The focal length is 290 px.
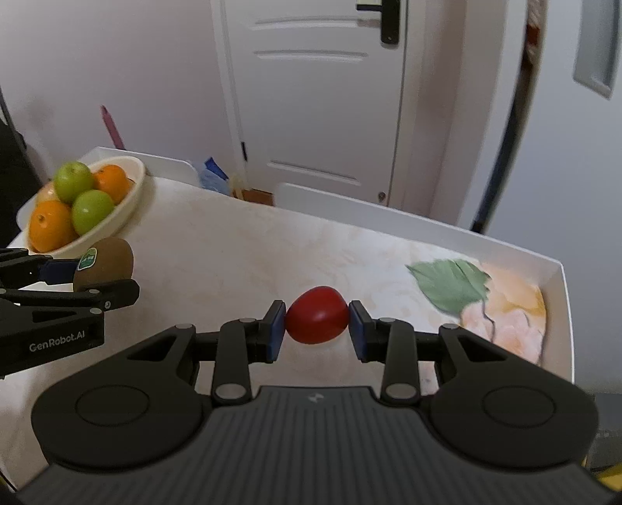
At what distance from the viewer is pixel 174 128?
3.415ft

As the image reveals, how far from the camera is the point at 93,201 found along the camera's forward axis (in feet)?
0.783

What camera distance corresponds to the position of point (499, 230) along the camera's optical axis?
272mm

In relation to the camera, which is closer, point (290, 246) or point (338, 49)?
point (290, 246)

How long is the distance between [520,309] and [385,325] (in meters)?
0.165

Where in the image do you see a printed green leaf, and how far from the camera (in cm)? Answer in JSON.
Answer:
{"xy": [451, 286], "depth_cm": 20.9}

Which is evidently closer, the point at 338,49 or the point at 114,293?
the point at 114,293

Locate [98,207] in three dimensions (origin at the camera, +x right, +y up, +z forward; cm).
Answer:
(-22.6, 3.3, 24.1)

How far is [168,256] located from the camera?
0.817 ft

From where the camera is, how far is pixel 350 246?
0.812 ft

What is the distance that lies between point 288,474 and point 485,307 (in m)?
0.212

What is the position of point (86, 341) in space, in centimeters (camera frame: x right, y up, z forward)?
(-10.8, -4.9, 9.9)

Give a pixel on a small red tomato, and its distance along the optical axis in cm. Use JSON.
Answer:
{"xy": [316, 315], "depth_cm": 12.7}

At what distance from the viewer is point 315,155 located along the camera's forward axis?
127.8 centimetres

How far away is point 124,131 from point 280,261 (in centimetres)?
95.7

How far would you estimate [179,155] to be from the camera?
112.2 centimetres

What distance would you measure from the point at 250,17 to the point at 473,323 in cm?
127.3

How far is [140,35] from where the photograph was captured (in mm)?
695

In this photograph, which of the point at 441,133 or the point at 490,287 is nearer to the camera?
the point at 490,287
